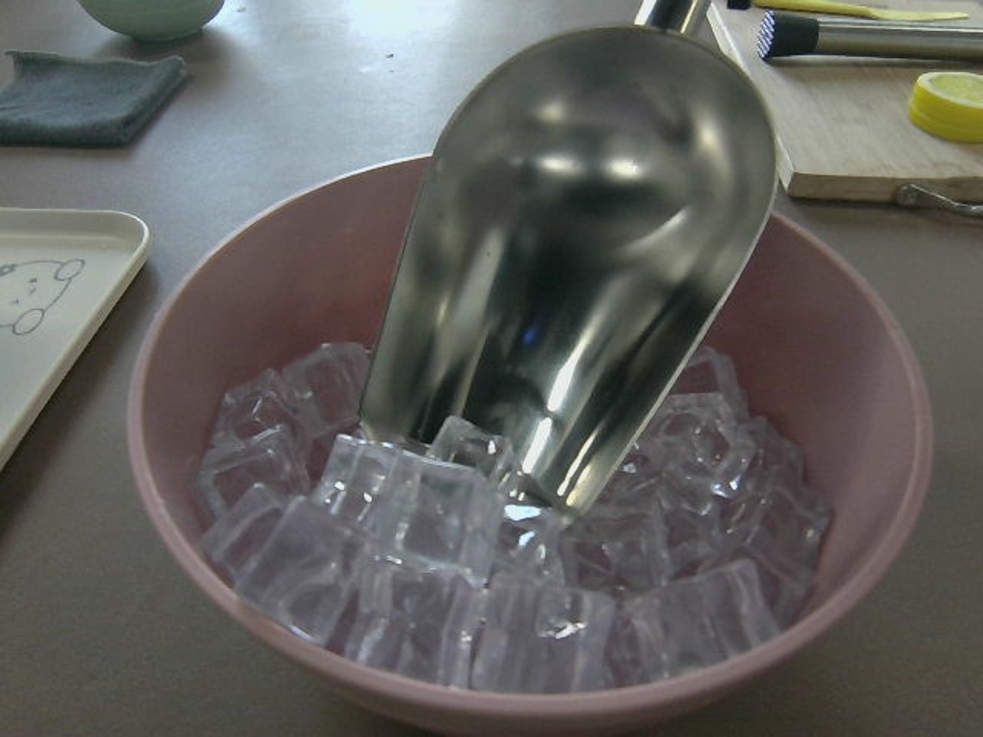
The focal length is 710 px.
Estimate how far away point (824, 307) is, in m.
0.24
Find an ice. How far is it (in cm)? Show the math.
Location: (524, 660)
Edges: (481, 629), (603, 650)
Size in the image = √((603 − 481)² + (650 − 629)²) = 124 px
True size ≈ 2.7 cm
Depth = focal length × true size ÷ size in the image = 710 × 2.7 ÷ 124 = 15.5 cm
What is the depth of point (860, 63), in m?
0.53
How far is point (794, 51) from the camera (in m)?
0.52
